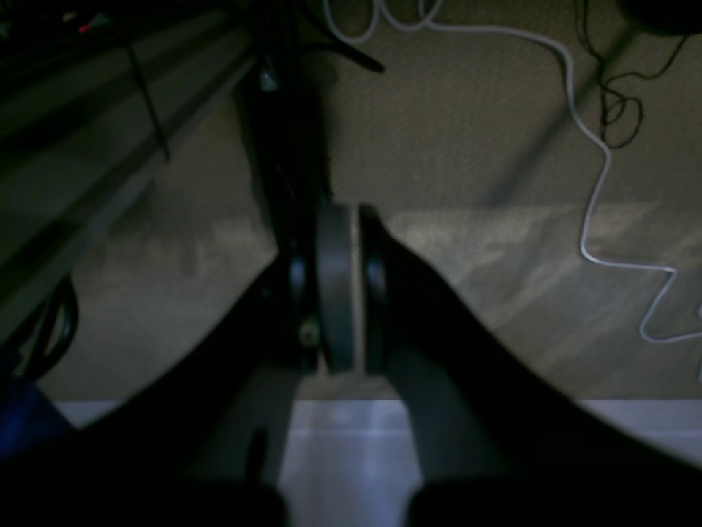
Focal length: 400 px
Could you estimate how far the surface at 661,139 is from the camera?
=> 68.4cm
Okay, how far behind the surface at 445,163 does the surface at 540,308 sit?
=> 22.6cm
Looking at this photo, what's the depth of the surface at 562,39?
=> 58.5cm
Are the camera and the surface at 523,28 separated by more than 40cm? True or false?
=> True
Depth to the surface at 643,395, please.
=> 116.3cm
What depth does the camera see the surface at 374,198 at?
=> 74.4cm
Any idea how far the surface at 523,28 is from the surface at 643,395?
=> 111.4cm
